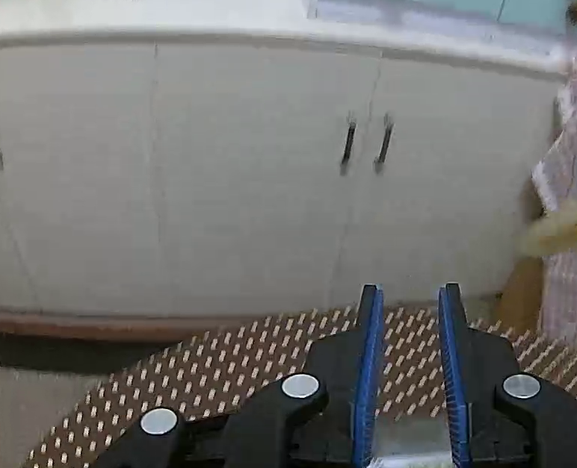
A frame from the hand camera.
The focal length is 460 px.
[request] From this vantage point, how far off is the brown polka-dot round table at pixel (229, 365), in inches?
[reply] Somewhere near 12.4 inches.
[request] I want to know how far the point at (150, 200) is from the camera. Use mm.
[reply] Estimated at 844 millimeters.
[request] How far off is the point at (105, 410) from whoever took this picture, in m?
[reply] It's roughly 0.277 meters from the lens.
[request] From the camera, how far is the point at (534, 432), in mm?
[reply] Around 63 millimeters.
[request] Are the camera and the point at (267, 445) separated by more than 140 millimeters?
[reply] No
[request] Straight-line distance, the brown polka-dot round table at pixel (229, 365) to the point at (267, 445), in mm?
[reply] approx 256 millimeters
